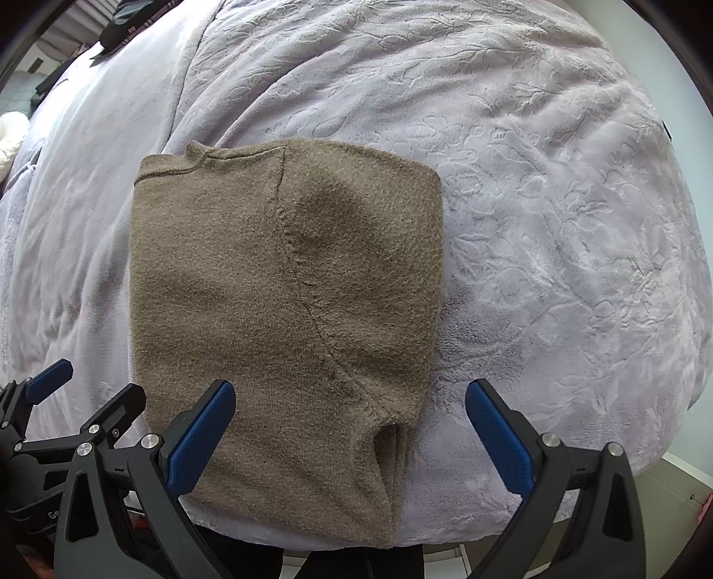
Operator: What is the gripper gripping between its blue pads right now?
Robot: Nothing, its jaws are empty
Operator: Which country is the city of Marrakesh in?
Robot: Marrakesh is in Morocco.
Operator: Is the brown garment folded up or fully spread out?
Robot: Folded up
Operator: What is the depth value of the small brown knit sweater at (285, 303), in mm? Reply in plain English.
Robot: The camera sees the small brown knit sweater at (285, 303) at a depth of 156 mm.
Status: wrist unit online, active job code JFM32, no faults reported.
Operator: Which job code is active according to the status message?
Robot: JFM32
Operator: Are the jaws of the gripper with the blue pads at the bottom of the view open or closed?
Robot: The gripper is open, with its blue-padded jaws spread well apart.
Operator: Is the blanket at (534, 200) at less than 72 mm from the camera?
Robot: No.
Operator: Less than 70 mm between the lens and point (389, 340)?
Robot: No.
